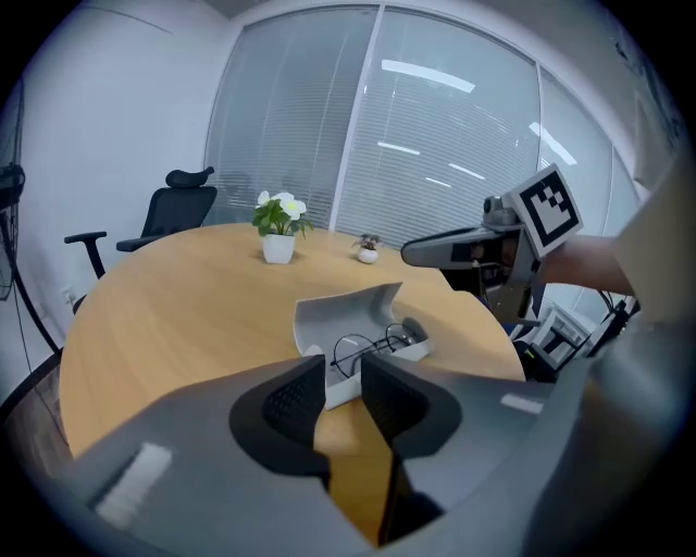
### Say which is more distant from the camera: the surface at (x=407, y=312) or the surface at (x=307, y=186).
the surface at (x=307, y=186)

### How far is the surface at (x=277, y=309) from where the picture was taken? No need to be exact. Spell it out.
two hundred twenty-eight millimetres

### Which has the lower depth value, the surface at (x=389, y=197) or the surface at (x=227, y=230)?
the surface at (x=227, y=230)

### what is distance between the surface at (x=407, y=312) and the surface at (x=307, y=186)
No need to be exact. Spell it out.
eight hundred sixty-eight millimetres

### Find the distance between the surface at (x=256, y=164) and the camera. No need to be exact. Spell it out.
eight hundred thirty-seven millimetres

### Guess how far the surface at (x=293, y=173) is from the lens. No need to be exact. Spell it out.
eight hundred thirty-three millimetres

